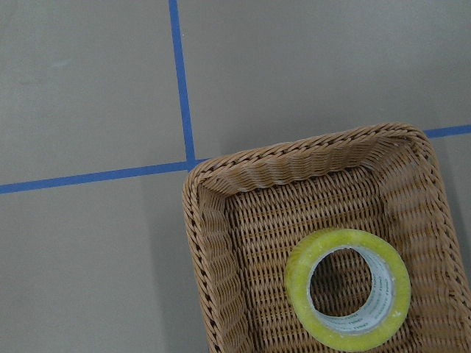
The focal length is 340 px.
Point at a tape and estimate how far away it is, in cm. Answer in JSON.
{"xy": [299, 283], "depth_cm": 32.2}
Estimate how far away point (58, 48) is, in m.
0.419
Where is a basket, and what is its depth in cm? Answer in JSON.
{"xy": [294, 150], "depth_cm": 33.2}
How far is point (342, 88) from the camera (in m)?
0.411
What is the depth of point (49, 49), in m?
0.419
